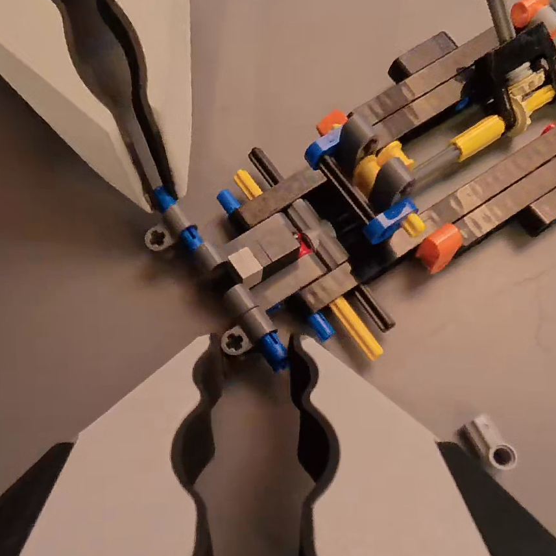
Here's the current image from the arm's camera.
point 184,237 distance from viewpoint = 15.4cm
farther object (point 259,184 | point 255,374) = point 259,184
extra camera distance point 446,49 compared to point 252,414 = 4.1cm
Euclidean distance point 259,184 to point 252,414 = 7.6cm
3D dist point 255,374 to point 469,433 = 6.2cm
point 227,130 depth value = 18.9cm
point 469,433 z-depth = 14.0cm
